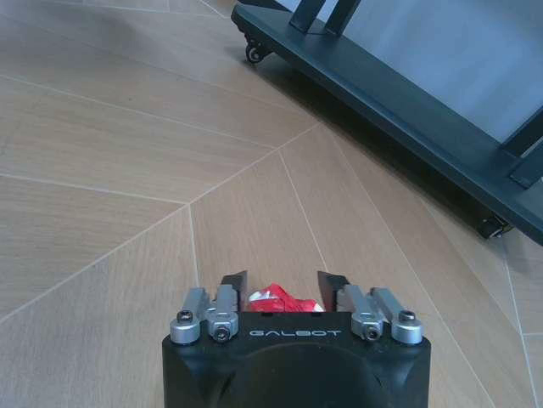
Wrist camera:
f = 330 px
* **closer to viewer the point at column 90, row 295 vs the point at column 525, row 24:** The point at column 90, row 295
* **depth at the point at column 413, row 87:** 84 centimetres
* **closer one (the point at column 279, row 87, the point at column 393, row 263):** The point at column 393, row 263
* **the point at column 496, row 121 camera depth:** 86 centimetres
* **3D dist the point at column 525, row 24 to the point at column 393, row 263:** 75 centimetres
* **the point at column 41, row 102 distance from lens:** 33 centimetres
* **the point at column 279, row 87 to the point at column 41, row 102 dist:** 43 centimetres
